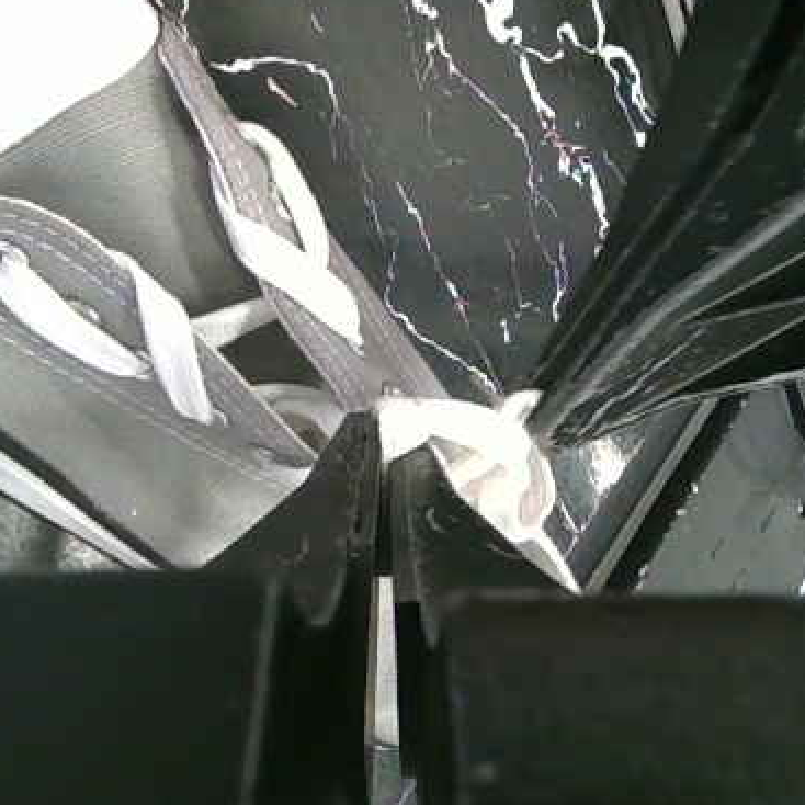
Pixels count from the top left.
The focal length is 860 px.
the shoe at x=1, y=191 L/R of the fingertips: left
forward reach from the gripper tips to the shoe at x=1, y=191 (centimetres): 3
